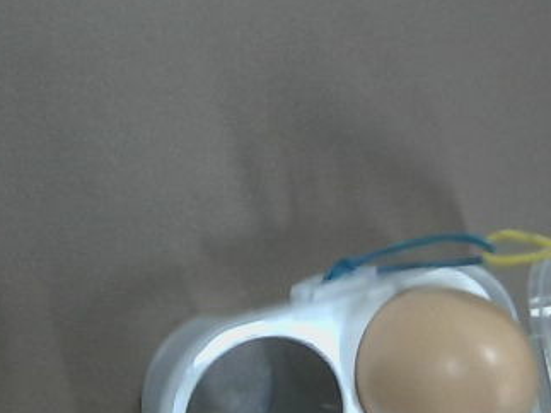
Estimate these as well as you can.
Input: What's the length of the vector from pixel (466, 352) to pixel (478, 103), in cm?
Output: Around 9.9 centimetres.
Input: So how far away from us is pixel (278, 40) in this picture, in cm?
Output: Around 23.3 centimetres.
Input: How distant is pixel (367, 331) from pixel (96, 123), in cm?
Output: Around 9.0 centimetres.
